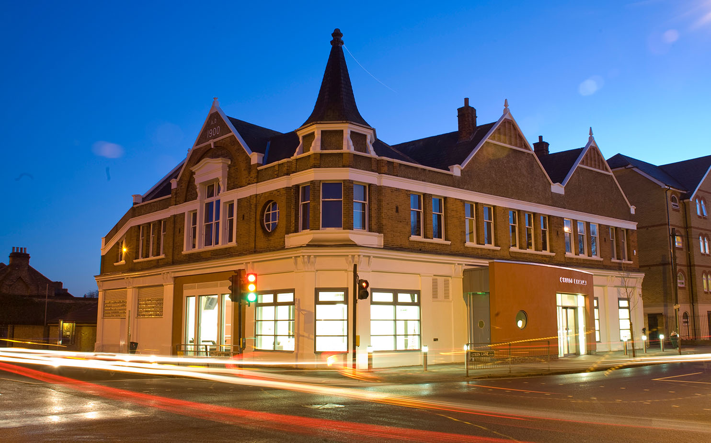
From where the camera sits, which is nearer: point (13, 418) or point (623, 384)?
point (13, 418)

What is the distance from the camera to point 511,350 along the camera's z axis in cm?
2745

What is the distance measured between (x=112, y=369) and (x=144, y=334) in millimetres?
12332

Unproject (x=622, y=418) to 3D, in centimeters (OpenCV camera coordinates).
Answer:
(501, 370, 1143)

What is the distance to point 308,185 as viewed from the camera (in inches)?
1011

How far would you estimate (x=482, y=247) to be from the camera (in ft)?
97.8

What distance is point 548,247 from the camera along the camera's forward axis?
33500mm

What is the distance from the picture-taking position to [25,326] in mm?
55469

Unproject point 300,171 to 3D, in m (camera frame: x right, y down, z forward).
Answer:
(-2.33, -2.13, 25.80)

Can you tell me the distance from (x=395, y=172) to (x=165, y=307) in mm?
15342

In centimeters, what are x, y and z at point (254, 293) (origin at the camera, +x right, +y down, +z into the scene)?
(-324, 231, 1942)

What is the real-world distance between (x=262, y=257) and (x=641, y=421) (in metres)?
18.4

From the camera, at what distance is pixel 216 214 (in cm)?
3122

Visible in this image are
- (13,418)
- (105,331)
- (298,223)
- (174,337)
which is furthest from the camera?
(105,331)

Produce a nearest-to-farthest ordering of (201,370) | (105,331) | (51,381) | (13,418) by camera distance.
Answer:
1. (13,418)
2. (51,381)
3. (201,370)
4. (105,331)

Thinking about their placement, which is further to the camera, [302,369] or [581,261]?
[581,261]

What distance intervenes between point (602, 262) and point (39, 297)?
55.5m

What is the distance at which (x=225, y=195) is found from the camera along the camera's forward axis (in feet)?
98.4

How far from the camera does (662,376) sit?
2034 cm

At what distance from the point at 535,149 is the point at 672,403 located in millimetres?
30988

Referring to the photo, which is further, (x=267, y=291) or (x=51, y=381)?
(x=267, y=291)

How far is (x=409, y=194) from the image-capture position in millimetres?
27047

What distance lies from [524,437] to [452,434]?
1.10 metres
